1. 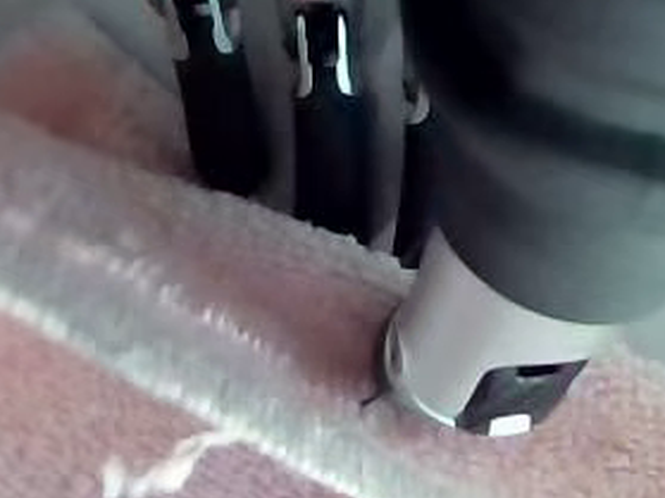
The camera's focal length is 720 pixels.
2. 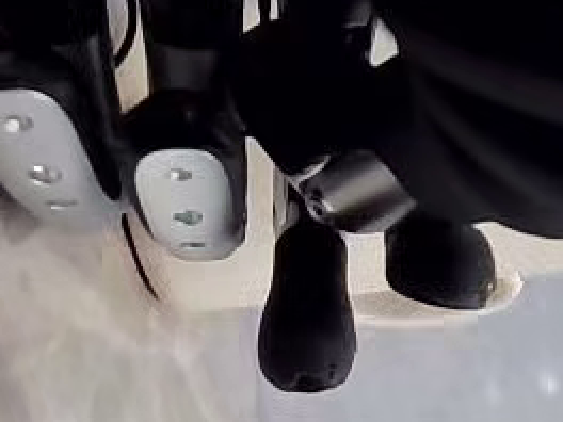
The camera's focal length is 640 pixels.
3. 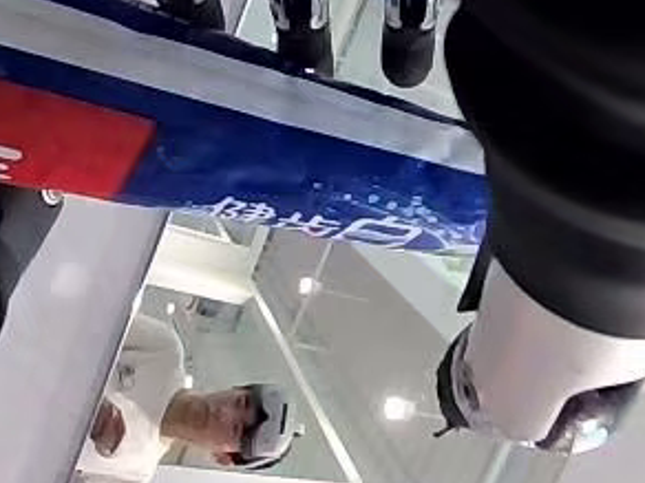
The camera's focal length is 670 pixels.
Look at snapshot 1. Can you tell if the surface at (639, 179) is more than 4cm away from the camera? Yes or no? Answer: yes
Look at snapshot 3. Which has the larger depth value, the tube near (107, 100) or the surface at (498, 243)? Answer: the tube near (107, 100)
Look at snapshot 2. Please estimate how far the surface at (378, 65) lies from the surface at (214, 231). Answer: 4.0cm
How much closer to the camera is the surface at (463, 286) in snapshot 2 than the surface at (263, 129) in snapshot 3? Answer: 6.0cm
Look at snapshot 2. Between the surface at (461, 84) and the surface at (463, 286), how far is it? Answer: 3.4cm
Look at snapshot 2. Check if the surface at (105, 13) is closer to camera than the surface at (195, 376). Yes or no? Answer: yes
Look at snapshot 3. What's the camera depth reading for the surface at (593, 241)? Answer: 8.9cm
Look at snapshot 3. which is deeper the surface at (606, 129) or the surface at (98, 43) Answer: the surface at (98, 43)
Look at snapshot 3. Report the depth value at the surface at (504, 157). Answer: 8.4cm
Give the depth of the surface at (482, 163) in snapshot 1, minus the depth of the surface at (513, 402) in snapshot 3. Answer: -5.8cm
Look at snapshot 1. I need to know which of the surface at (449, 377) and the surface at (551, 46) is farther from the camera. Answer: the surface at (449, 377)
